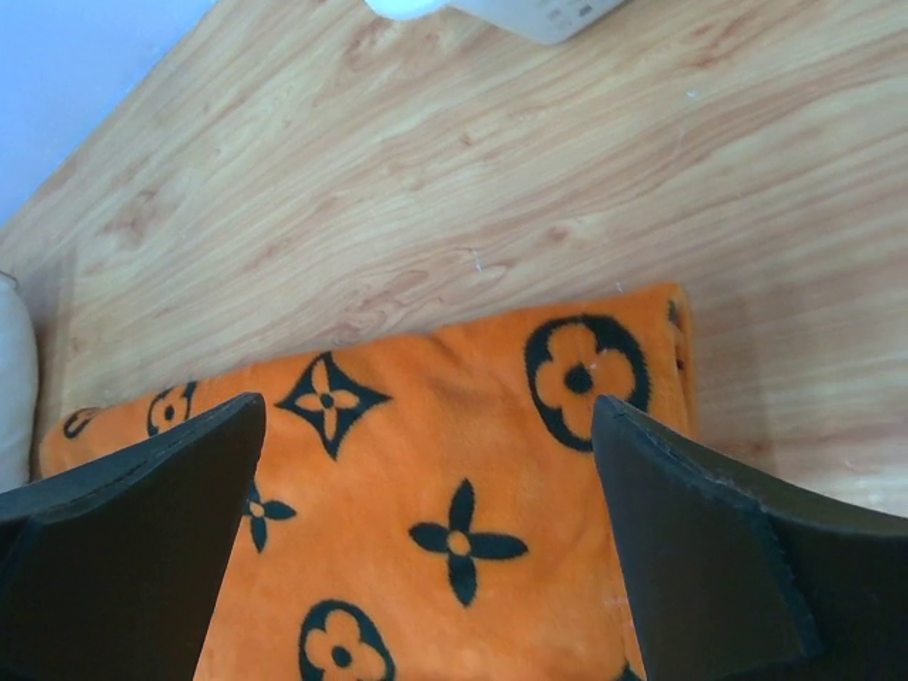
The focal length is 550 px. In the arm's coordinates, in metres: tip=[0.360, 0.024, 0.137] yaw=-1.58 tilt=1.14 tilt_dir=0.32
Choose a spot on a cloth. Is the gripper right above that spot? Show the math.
Cloth: pixel (423, 538)
Spot straight below the gripper: (557, 417)
Gap right in the picture ≈ -0.073 m
Gap up in the picture ≈ -0.055 m
Picture right, in the arm's axes = (cos(yaw), sin(yaw)) = (cos(-1.58), sin(-1.58)) = (-0.009, -1.000)
Picture up, in the arm's axes = (-sin(yaw), cos(yaw)) = (1.000, -0.009)
Move = gap right * picture right + gap up * picture up = -0.073 * (-0.009, -1.000) + (-0.055) * (1.000, -0.009) = (-0.054, 0.073) m
Goal = tip + move = (0.360, 0.024) + (-0.054, 0.073) = (0.306, 0.097) m
Distance to move = sqrt((-0.054)^2 + 0.073^2) = 0.091 m
Lined up (within 0.02 m)? 0.091 >= 0.02, so no
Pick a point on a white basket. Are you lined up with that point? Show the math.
White basket: pixel (546, 21)
Spot straight below the gripper: (557, 417)
Gap right in the picture ≈ -0.003 m
Gap up in the picture ≈ 0.181 m
Picture right, in the arm's axes = (cos(yaw), sin(yaw)) = (cos(-1.58), sin(-1.58)) = (-0.009, -1.000)
Picture up, in the arm's axes = (-sin(yaw), cos(yaw)) = (1.000, -0.009)
Move = gap right * picture right + gap up * picture up = -0.003 * (-0.009, -1.000) + 0.181 * (1.000, -0.009) = (0.181, 0.001) m
Goal = tip + move = (0.360, 0.024) + (0.181, 0.001) = (0.541, 0.025) m
Distance to move = sqrt(0.181^2 + 0.001^2) = 0.181 m
Lined up (within 0.02 m)? 0.181 >= 0.02, so no
